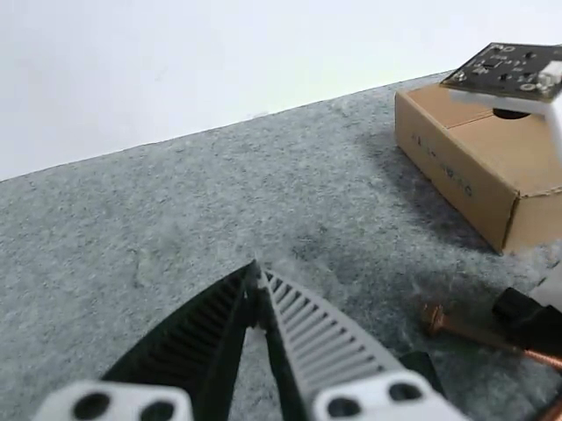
Operator: Range to the spot at pixel x=198, y=254?
Robot: Around 289 millimeters
Operator: The spot at pixel x=87, y=64 is how far from the camera?
Robot: Around 425 millimeters
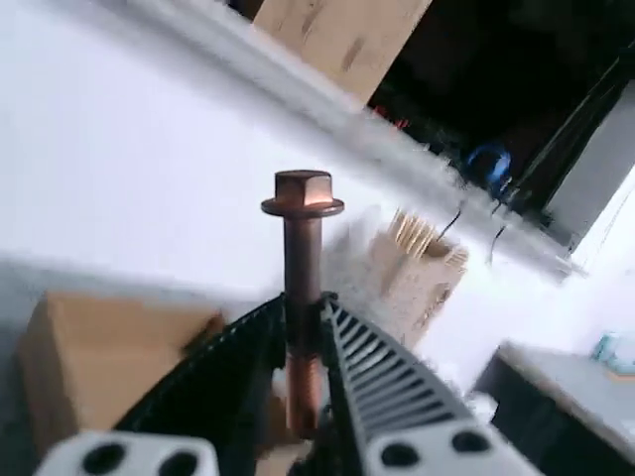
Operator: Range to the spot at pixel x=74, y=317?
Robot: Around 344 millimeters
Operator: The spot at pixel x=461, y=108 is how far from the camera?
Robot: Around 928 millimeters
